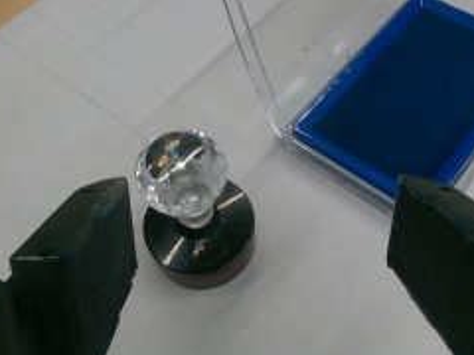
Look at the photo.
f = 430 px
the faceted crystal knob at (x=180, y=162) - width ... 1.3 inches
